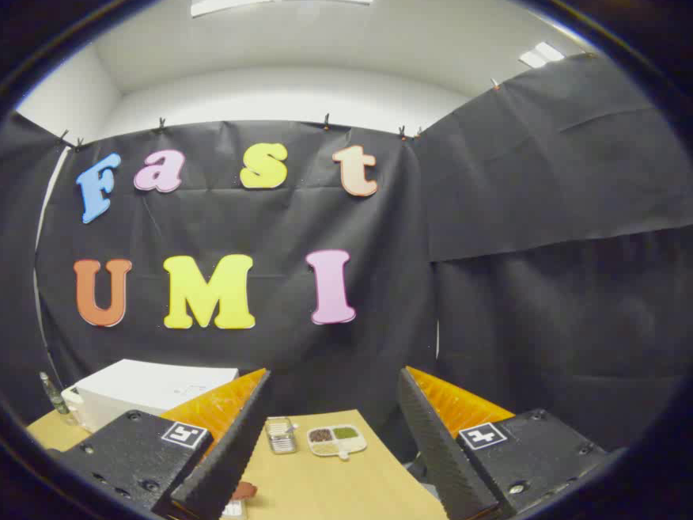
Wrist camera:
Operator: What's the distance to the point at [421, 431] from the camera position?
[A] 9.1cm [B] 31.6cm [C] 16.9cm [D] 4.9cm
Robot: A
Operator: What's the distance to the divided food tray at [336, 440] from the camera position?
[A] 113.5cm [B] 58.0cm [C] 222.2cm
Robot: B
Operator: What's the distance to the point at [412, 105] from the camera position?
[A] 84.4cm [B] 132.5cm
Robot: B
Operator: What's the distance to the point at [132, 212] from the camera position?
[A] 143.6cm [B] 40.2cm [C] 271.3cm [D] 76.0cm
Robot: D
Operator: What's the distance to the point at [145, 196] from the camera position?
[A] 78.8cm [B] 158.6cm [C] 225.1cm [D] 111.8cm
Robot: A
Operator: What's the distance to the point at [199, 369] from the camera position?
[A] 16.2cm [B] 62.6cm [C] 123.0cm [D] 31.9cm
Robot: B
